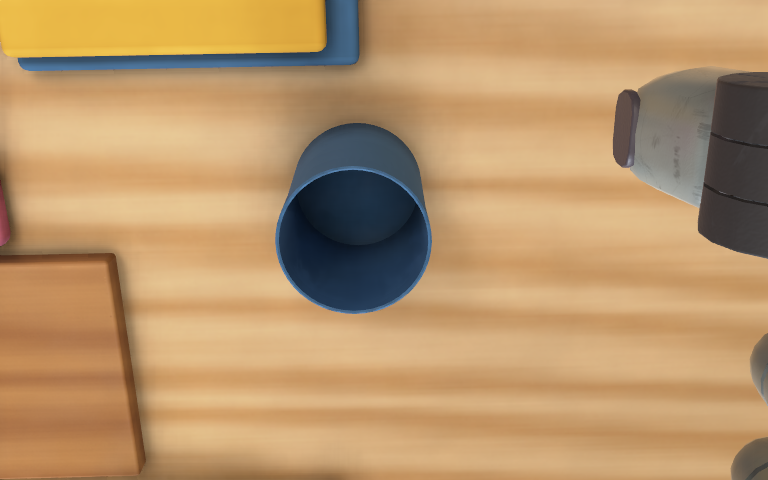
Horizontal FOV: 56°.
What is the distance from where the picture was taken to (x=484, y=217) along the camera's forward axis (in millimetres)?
519

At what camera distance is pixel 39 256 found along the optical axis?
0.517m

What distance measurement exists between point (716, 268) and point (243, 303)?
352 millimetres

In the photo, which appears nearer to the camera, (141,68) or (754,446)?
(754,446)

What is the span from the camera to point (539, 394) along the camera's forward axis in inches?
22.36

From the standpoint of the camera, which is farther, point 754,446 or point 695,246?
point 695,246

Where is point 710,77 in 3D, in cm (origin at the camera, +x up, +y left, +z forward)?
(3.5, -7.0, 15.5)

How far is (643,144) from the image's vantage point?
167mm

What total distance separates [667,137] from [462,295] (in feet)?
1.270

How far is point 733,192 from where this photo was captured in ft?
0.449

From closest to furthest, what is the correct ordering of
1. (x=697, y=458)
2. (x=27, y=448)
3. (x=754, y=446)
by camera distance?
(x=754, y=446) → (x=27, y=448) → (x=697, y=458)

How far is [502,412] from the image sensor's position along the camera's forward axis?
573 millimetres

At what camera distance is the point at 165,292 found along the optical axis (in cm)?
53.4

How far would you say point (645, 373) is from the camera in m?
0.563

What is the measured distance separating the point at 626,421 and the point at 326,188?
0.304 metres

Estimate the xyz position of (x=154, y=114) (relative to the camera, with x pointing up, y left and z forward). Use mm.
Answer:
(85, 156, 492)

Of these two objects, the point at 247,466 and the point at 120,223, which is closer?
the point at 120,223

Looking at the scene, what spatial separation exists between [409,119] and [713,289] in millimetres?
263

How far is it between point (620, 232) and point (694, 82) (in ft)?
1.262

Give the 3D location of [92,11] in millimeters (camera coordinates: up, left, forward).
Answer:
(138, 175, 435)

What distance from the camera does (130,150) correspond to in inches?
19.66

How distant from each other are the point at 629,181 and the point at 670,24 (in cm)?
10.8

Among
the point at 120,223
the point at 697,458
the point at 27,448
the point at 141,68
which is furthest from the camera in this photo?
the point at 697,458
